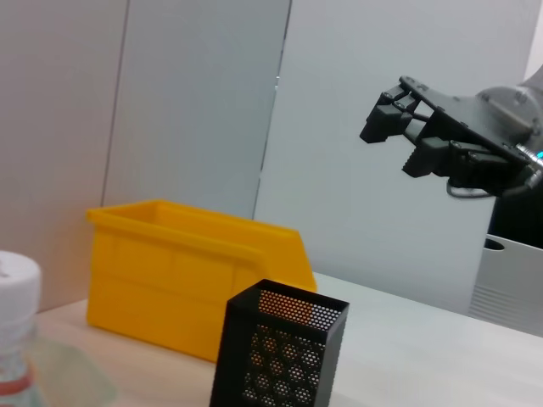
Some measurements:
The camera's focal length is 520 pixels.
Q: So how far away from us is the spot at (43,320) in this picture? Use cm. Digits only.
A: 53.0
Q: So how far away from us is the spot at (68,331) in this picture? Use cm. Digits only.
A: 51.4
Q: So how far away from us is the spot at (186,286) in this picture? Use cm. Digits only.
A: 49.0
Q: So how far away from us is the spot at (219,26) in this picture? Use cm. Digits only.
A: 73.6
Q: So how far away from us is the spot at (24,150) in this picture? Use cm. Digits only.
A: 48.8
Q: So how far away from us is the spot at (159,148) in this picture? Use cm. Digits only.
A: 67.0
